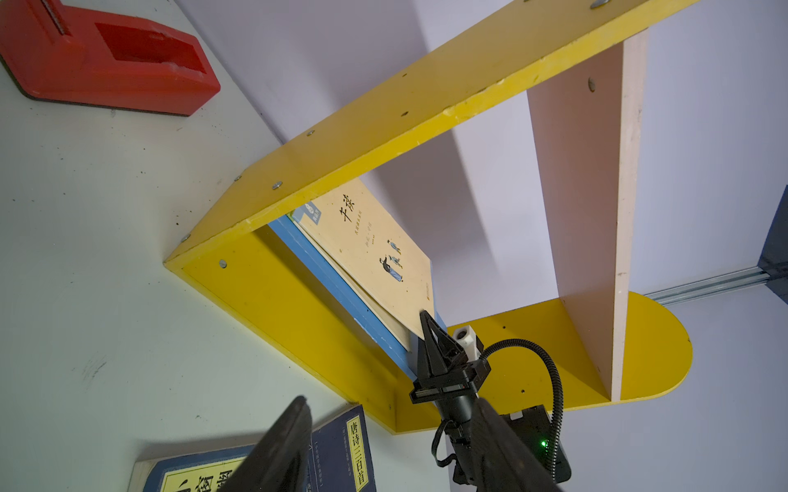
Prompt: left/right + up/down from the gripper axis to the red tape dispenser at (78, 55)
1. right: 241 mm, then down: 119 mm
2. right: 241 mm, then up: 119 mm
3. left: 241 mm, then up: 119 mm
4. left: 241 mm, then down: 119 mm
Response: 3

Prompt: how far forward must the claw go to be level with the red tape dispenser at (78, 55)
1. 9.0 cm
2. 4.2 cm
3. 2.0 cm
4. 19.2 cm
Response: 4

